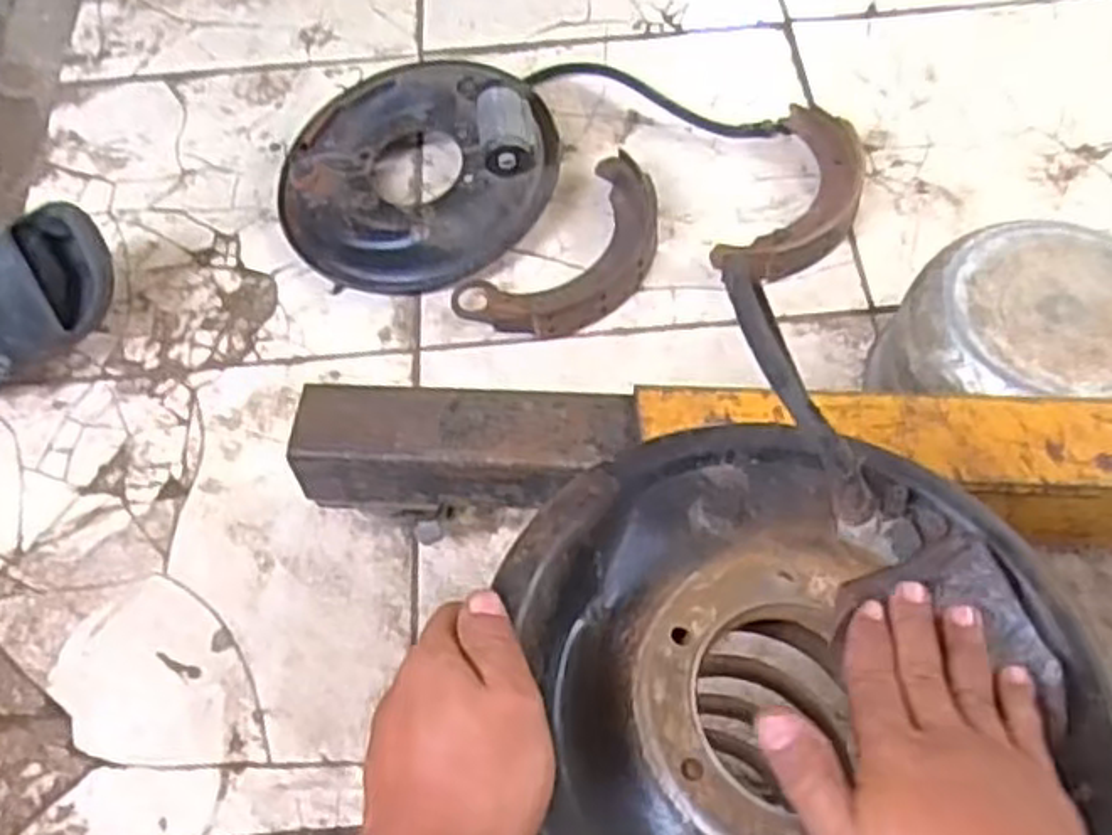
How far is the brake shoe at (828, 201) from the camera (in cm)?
99.4
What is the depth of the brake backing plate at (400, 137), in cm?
100.7
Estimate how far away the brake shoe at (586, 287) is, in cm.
97.0
